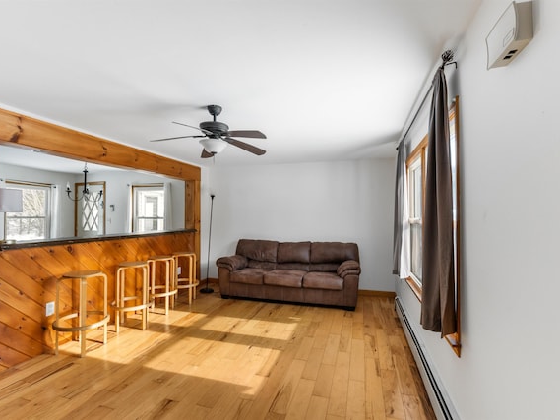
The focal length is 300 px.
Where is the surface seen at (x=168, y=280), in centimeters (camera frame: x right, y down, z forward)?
(-159, 102, 431)

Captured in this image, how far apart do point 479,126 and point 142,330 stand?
377 centimetres

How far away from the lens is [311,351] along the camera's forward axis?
120 inches

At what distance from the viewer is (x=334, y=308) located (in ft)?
14.7

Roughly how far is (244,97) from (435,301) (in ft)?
6.60

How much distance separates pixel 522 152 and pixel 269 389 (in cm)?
227

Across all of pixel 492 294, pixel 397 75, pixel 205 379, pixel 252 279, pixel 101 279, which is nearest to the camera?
pixel 492 294

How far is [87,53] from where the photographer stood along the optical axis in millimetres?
1774

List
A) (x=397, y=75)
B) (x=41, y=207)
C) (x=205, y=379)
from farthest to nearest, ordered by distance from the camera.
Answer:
(x=41, y=207) → (x=205, y=379) → (x=397, y=75)

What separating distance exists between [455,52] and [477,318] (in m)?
1.49

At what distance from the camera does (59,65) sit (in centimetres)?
191

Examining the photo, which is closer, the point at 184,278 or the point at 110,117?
the point at 110,117

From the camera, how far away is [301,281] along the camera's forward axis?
453 cm

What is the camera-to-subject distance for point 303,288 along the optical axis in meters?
4.54

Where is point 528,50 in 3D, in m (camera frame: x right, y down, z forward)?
(0.85, -0.55, 1.05)

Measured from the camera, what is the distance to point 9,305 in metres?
2.67

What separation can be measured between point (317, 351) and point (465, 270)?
6.19ft

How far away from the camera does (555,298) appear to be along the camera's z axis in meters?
0.91

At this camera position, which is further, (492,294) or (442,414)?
(442,414)

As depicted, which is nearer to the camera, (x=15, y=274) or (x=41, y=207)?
(x=15, y=274)

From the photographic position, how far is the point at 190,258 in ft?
15.5

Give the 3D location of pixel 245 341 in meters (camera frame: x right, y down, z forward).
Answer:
(-0.37, 1.42, 3.26)

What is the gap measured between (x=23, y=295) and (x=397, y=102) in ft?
12.6
